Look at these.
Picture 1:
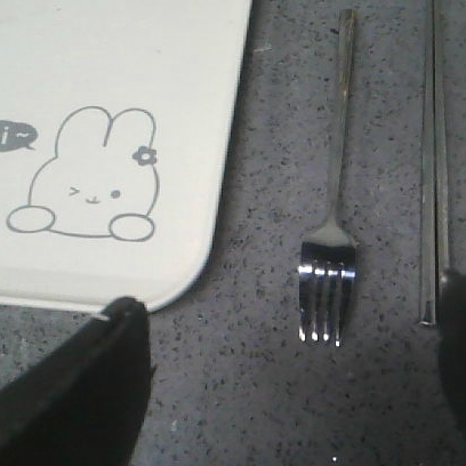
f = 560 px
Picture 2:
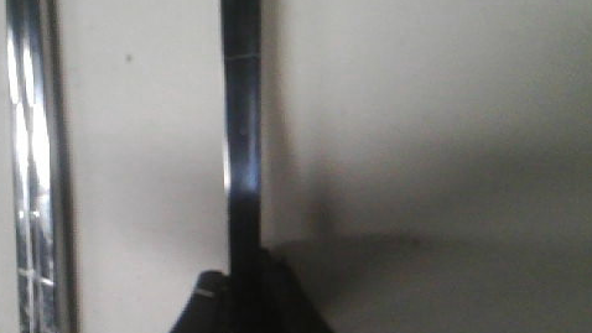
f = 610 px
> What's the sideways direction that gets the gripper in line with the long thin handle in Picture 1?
Right.
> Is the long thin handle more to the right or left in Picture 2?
Left.
